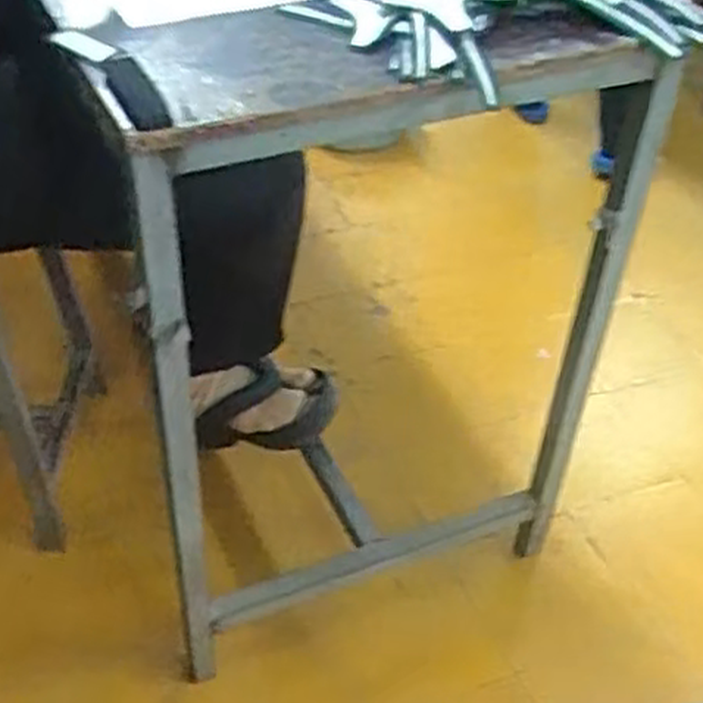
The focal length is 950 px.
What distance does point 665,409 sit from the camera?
1.424 meters

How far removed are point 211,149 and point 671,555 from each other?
2.846ft

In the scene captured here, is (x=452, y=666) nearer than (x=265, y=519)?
Yes

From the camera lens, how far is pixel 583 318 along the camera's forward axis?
3.343ft

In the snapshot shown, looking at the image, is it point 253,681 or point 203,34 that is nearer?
point 203,34

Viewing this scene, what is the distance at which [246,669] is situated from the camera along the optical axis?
3.601 ft

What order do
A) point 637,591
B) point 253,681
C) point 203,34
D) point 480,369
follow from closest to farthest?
point 203,34, point 253,681, point 637,591, point 480,369

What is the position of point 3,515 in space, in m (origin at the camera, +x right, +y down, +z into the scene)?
(-0.463, 0.218, 1.259)

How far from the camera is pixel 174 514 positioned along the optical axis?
0.906 metres

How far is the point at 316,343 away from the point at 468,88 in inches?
32.63

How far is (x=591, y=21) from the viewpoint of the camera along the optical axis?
2.457 feet

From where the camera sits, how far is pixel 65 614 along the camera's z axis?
1.164m

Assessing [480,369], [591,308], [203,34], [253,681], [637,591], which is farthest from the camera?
[480,369]

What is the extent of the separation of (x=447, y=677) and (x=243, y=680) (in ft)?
0.781

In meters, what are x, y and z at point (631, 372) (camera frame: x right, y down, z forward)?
(0.426, 0.032, 1.461)

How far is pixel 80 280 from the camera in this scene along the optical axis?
1283 mm

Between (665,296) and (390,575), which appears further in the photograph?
(665,296)

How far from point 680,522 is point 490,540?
0.265 m

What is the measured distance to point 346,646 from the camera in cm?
113.5

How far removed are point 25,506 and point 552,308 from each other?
0.864 meters

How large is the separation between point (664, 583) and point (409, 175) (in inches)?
36.06

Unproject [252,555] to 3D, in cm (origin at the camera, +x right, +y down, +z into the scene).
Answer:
(-14.0, 28.6, 133.8)

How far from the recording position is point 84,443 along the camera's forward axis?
1412 millimetres
